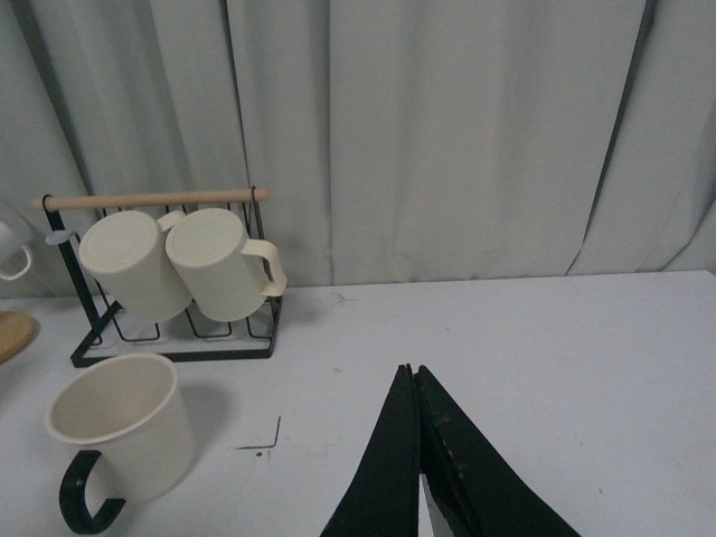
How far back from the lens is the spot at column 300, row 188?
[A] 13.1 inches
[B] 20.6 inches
B
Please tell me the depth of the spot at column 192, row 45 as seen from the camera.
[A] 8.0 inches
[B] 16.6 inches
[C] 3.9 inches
B
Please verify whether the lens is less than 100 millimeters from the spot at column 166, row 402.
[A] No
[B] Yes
A
